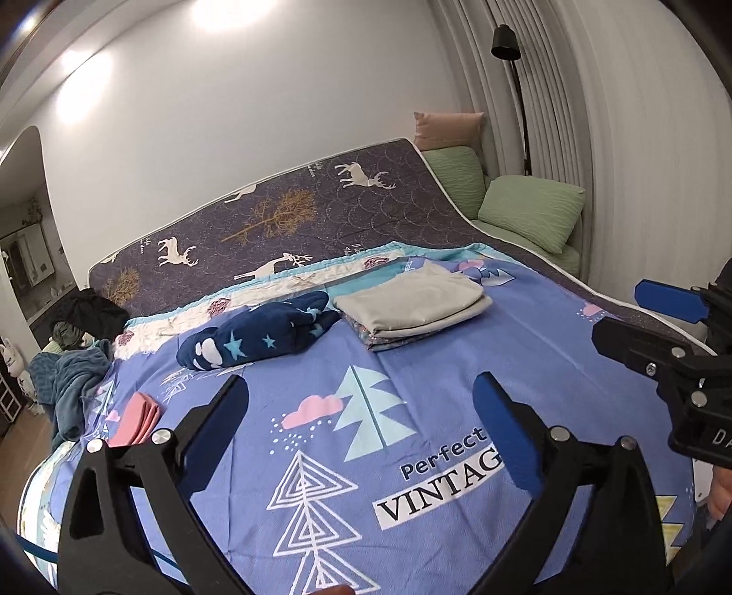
Where along the depth axis is the surface at (217, 103), counting from the camera? Report lengths in centimeters.
Answer: 107.8 centimeters
closer to camera: the surface at (572, 185) or the navy garment at pixel (256, 332)?
Answer: The navy garment at pixel (256, 332)
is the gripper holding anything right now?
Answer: no, its jaws are open with nothing between them.
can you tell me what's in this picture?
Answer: a bed with a patterned blue cover and several pieces of cloth on it, seen past black gripper jaws, with cushions, a curtain and a black lamp in the far corner.
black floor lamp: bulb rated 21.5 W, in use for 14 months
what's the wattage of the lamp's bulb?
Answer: 21.5 W
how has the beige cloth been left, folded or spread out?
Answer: loosely folded
The surface at (479, 73) or the surface at (390, 77): which one is nearer the camera?
Answer: The surface at (479, 73)
How far into the scene is the surface at (383, 82), counting from the camera? Report lengths in centimeters.
Answer: 122.9 centimeters
